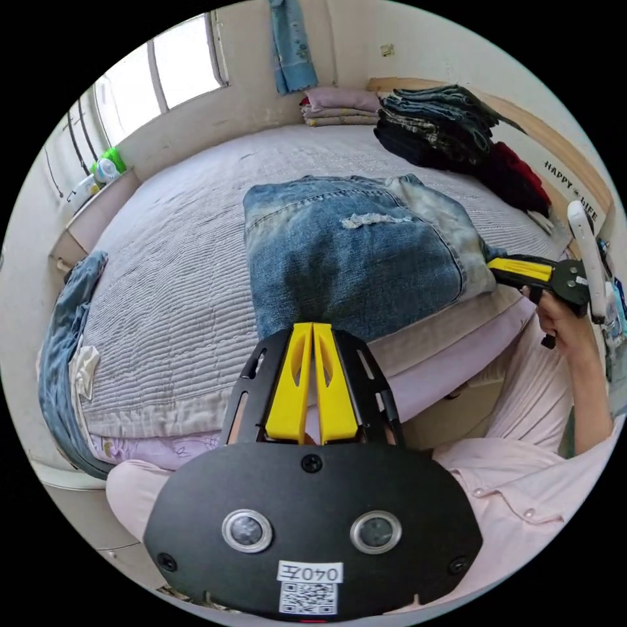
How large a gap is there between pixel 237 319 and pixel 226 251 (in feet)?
0.456

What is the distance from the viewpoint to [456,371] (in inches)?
7.19

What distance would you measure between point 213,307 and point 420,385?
27.0cm

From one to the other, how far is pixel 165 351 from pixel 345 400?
0.250 metres

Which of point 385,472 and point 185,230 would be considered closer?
point 385,472

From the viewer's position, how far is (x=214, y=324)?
0.699 ft

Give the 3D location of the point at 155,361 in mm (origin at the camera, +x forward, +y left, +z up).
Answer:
(189, 221, -57)

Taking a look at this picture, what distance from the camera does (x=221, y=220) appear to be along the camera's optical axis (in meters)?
0.334

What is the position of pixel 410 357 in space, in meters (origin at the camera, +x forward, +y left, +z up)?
(0.187, -0.103, -0.042)

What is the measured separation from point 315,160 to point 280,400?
2.288 feet

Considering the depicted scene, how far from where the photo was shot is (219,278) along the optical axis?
0.244 m

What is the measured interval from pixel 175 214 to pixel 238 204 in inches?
10.01

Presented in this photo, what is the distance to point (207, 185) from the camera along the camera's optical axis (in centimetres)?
48.4

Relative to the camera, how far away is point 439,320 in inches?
7.86

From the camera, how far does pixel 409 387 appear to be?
177 mm

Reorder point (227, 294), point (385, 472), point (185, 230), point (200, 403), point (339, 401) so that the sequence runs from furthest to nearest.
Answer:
1. point (185, 230)
2. point (227, 294)
3. point (200, 403)
4. point (339, 401)
5. point (385, 472)

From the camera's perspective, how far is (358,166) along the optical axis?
440mm

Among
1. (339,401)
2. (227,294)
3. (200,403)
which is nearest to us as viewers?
(339,401)

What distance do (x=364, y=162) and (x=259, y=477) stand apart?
0.726 metres

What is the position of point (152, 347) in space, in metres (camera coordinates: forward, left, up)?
(0.198, 0.235, -0.039)

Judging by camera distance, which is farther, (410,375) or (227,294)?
(227,294)

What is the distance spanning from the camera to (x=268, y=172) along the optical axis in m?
0.456

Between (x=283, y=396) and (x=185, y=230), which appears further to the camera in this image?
(x=185, y=230)
